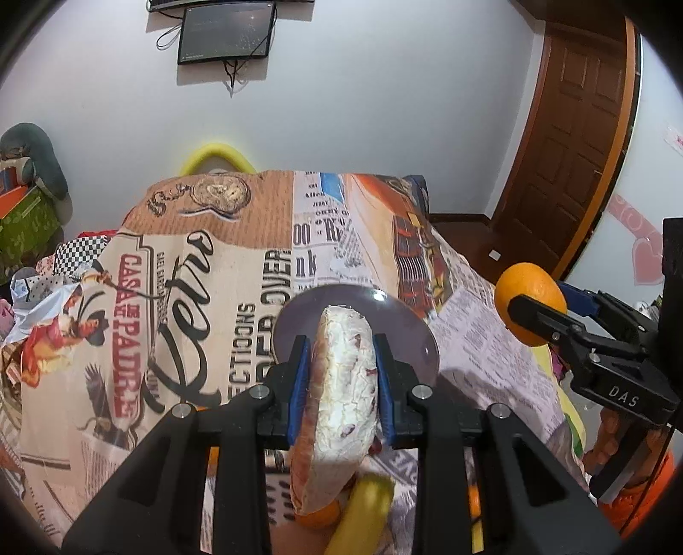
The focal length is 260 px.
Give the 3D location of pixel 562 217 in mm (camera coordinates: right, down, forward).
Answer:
(1577, -410, 1348)

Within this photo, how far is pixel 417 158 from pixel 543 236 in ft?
3.72

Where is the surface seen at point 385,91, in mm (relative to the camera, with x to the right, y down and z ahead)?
(227, -961, 1113)

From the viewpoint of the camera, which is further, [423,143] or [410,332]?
[423,143]

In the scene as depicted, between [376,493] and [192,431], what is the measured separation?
18.2 cm

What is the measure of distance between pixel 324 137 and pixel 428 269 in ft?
3.44

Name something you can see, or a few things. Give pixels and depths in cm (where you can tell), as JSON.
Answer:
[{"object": "wooden door", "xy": [568, 150]}, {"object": "banana", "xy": [363, 512]}, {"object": "dark purple plate", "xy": [410, 337], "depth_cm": 31.7}, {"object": "printed tablecloth", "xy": [192, 278], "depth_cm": 30.9}]

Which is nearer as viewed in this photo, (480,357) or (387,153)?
(480,357)

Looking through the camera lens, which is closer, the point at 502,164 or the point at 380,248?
the point at 380,248

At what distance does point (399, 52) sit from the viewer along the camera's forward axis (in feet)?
3.18

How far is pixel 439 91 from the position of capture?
118.4 centimetres

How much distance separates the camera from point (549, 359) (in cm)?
34.9

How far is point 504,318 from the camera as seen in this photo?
0.484 feet

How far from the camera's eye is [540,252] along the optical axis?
5.170 feet

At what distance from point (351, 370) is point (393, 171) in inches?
61.76

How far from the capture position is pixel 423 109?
49.12 inches

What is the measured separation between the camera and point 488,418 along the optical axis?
0.06 meters

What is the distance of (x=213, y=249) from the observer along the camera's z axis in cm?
36.6
